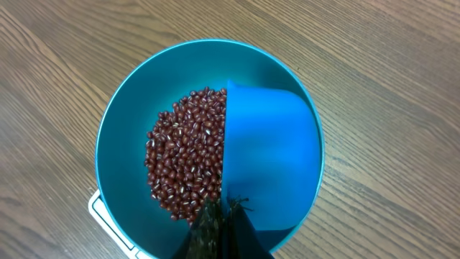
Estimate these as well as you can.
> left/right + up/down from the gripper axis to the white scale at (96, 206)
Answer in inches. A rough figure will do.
Left 6 inches and down 5 inches
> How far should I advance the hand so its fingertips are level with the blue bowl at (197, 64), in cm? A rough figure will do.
14 centimetres
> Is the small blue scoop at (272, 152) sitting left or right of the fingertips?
Right
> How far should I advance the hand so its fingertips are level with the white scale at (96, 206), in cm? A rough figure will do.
13 centimetres
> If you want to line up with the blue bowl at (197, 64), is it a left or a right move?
Left
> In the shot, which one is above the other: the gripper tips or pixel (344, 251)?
The gripper tips
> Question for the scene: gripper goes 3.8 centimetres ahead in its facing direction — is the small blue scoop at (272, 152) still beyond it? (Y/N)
N
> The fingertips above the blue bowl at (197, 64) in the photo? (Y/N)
N
